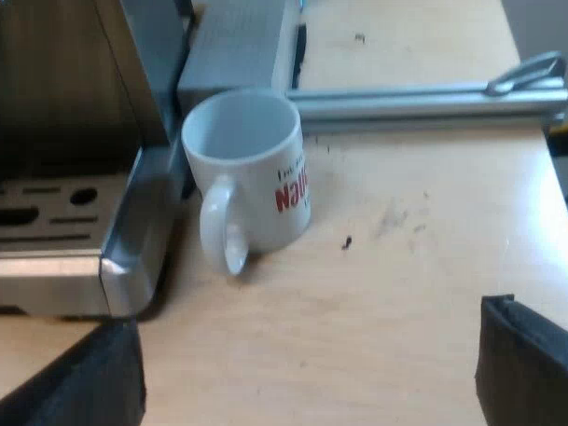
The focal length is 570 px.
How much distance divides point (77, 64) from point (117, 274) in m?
0.15

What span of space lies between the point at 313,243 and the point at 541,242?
162 millimetres

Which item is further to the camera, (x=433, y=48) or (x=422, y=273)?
(x=433, y=48)

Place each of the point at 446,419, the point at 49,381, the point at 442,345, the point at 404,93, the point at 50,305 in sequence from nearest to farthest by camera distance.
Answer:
1. the point at 49,381
2. the point at 446,419
3. the point at 442,345
4. the point at 50,305
5. the point at 404,93

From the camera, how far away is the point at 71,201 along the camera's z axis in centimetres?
41.1

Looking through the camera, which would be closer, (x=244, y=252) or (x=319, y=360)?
(x=319, y=360)

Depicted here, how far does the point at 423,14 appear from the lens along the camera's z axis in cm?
65.1

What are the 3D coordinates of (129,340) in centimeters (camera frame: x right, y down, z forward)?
(-2.7, 2.2, 10.0)

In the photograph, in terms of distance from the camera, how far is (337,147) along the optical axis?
50.5cm

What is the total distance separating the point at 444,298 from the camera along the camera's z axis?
379 mm

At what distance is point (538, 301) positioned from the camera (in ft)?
1.21

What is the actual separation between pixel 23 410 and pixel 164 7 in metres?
0.43

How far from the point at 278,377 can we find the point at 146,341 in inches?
3.78

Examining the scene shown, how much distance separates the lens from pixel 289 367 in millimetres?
358

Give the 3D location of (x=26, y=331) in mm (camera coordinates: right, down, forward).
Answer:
(-181, 84, 407)

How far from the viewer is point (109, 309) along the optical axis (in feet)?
1.24

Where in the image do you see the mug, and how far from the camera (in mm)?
[255,172], 365 mm

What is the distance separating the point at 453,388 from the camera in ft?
1.10
